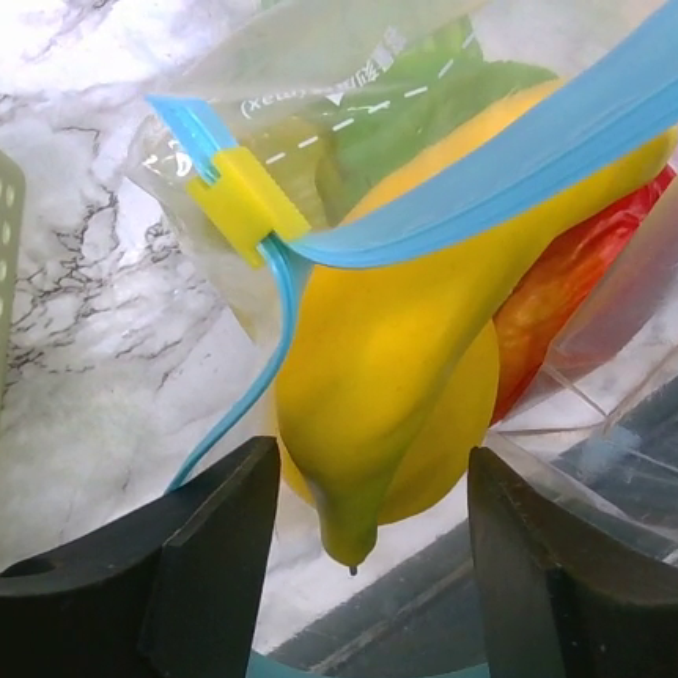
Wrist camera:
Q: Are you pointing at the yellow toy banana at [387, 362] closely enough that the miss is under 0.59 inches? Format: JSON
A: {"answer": false}
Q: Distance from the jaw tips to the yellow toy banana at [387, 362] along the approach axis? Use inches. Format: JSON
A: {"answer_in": 0.2}
